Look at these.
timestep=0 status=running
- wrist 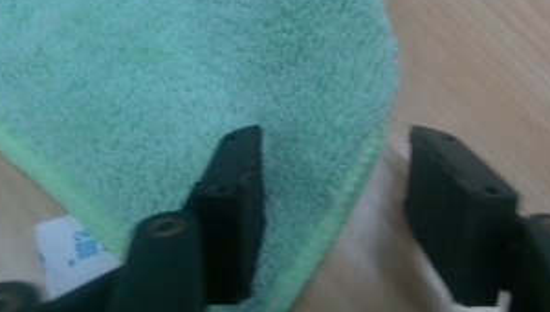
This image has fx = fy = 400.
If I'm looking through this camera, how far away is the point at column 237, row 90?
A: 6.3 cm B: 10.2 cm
B

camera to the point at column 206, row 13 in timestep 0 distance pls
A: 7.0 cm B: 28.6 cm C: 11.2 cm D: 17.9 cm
C

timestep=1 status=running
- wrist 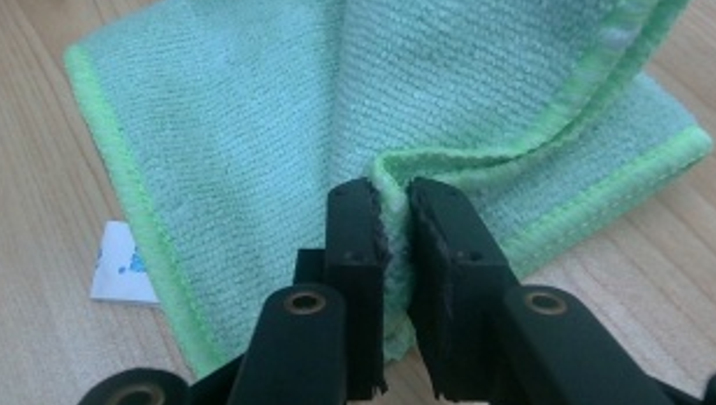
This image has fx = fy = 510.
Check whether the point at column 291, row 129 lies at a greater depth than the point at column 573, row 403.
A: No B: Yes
B

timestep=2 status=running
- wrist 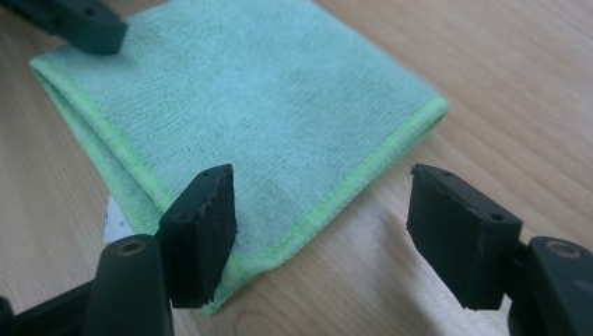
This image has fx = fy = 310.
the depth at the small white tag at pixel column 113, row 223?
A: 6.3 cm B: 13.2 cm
B

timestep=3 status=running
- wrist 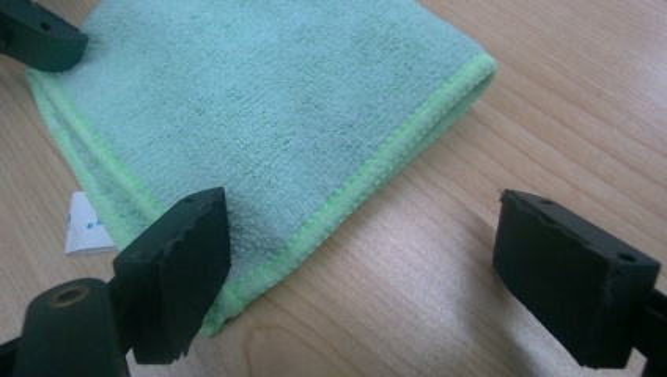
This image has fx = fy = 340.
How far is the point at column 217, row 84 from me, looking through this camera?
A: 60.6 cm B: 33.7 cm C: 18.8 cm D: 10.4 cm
D

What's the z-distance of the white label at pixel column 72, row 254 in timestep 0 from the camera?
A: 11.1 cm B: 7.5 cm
A

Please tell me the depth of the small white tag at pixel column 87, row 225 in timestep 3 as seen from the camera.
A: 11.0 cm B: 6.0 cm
A

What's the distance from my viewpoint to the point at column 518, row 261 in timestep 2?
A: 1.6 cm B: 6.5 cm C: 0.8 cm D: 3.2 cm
B

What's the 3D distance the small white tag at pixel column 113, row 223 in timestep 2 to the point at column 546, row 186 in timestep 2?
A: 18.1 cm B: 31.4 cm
A

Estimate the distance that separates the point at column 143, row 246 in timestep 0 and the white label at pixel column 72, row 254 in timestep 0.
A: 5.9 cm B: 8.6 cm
A

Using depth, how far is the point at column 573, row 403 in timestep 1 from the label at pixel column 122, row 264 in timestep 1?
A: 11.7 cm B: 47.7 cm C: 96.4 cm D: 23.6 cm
A

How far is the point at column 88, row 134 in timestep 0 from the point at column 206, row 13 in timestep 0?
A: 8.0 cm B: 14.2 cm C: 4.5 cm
C

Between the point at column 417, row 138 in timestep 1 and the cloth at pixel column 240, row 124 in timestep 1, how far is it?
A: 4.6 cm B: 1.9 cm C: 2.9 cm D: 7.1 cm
A

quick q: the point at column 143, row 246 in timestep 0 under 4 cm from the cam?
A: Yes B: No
B

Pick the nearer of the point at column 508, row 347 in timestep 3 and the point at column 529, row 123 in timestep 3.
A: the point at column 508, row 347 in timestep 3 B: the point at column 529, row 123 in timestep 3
A

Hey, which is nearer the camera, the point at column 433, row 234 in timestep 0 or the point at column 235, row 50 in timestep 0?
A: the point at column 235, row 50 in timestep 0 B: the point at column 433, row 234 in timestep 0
B

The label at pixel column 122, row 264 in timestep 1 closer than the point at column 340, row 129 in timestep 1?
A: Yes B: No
B

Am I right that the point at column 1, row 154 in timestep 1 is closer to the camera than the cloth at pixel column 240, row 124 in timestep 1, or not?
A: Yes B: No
B

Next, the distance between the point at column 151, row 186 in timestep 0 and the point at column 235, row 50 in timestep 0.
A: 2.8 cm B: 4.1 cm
B

